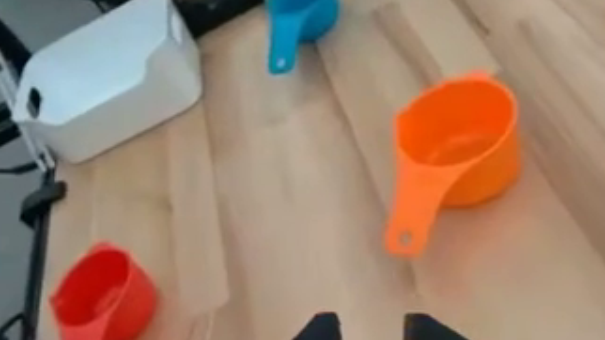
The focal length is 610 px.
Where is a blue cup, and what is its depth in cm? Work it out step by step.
Position in the image: (301, 2)
Opposite edges: (271, 22), (337, 20)
Apparent size = sqrt((337 - 271)^2 + (22 - 20)^2) = 66 px
Real size: about 7.1 cm
Depth = focal length * real size / apparent size = 610 * 7.1 / 66 = 65.6 cm
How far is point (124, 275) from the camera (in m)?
0.51
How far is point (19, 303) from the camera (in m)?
0.60
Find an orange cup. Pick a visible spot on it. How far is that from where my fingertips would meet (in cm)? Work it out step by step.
Where the fingertips would meet: at (377, 335), depth: about 10.9 cm
Orange cup: at (457, 124), depth: about 45.6 cm
Forward = object depth - fingertip depth = 45.6 - 10.9 = 34.7 cm
Right of the fingertips: about 9.3 cm
Down from the fingertips: about -9.8 cm
Straight-line distance = sqrt(forward^2 + right^2 + down^2) = sqrt(34.7^2 + 9.3^2 + (-9.8)^2) = 37.2 cm
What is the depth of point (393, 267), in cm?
43.7
